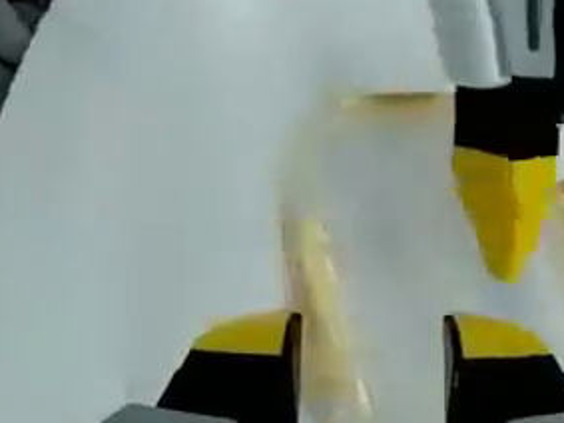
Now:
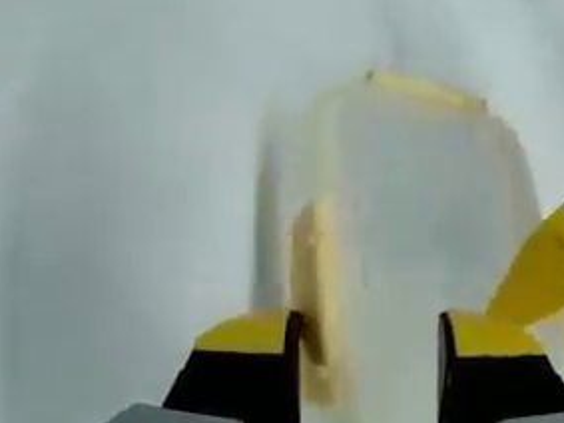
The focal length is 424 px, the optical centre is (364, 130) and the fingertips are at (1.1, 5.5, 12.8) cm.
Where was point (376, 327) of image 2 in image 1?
[386, 329]
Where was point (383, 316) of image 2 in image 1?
[392, 318]
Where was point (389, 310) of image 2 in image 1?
[395, 311]
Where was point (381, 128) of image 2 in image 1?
[367, 145]
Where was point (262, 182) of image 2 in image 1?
[284, 227]
